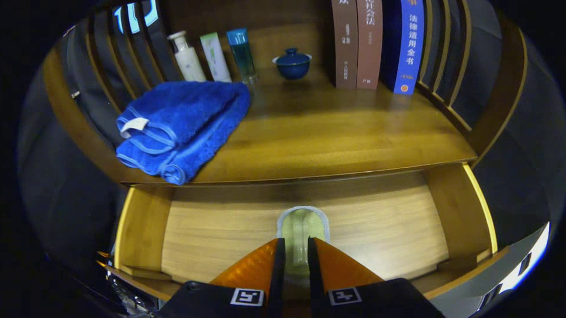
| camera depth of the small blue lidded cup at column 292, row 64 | 29.9cm |
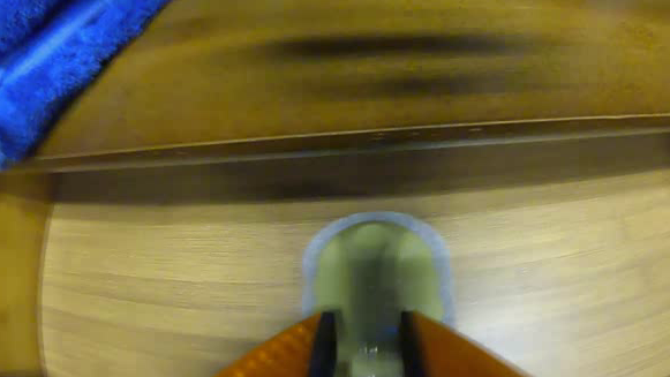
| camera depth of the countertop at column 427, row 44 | 10.4cm |
